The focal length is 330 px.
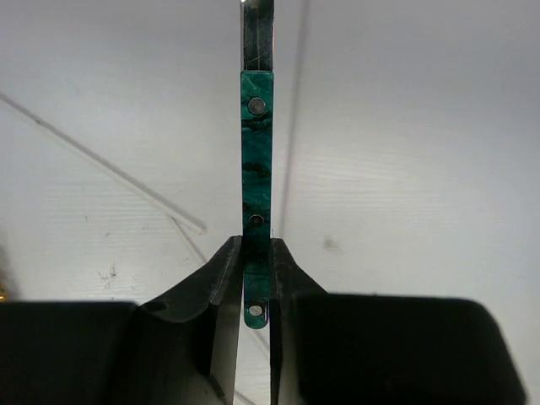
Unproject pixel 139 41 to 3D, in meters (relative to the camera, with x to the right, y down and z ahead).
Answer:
(-0.098, -0.128, 0.252)

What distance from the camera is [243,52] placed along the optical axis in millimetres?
111

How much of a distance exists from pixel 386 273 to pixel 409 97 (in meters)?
0.18

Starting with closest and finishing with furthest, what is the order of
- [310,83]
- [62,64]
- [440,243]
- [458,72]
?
[62,64], [310,83], [458,72], [440,243]

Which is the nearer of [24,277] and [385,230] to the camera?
[24,277]

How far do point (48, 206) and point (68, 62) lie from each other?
11.0 centimetres

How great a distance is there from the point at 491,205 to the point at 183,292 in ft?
1.25

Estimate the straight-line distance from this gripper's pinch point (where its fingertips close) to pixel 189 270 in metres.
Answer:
0.16

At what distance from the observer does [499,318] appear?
38.7 cm

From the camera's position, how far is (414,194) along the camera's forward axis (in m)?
0.33

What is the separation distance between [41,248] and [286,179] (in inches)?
8.20

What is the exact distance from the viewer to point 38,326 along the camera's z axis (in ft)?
0.10

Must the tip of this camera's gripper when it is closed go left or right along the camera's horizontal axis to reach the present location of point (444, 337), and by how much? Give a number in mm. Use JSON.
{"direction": "right", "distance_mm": 23}

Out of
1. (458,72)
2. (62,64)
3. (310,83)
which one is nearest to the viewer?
(62,64)

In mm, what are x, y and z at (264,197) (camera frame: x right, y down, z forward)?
(-1, -4, 129)

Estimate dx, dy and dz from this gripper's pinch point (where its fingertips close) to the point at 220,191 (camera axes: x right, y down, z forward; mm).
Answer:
(-34, -31, 136)

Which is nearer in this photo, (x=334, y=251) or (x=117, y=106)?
(x=117, y=106)

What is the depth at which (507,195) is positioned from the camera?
14.11 inches

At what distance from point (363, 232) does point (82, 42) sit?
287 mm

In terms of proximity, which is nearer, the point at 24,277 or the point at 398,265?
the point at 24,277

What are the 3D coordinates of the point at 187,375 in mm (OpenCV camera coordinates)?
(-14, 30, 59)

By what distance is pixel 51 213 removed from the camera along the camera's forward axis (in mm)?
257

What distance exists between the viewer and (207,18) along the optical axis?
260 millimetres

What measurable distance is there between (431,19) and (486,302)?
311 millimetres

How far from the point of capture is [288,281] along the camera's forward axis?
0.09m

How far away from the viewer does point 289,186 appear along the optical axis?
29.9 cm

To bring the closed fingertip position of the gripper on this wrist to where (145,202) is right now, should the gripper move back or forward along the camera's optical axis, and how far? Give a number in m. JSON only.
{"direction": "forward", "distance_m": 0.123}
